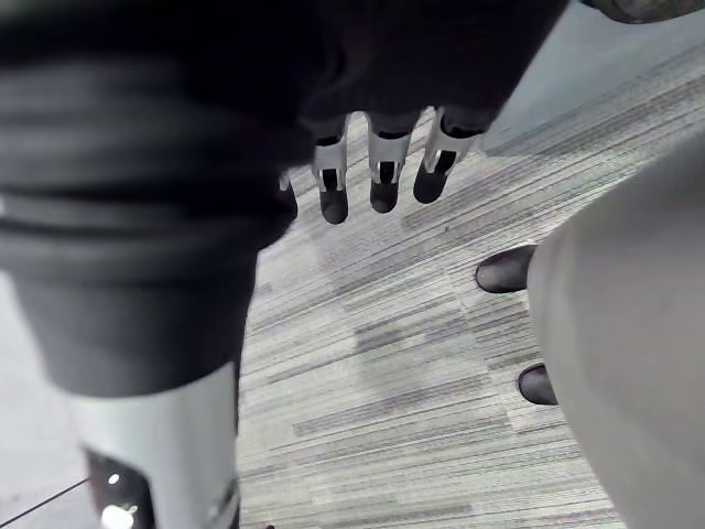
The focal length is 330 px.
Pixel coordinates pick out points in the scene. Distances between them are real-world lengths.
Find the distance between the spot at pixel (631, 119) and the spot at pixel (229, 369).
approx. 70.1 cm
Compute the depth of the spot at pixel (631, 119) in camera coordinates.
approx. 51.3 cm
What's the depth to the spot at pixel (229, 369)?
approx. 6.9 cm
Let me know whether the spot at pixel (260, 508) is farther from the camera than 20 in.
yes
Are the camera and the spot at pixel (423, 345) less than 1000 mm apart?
yes
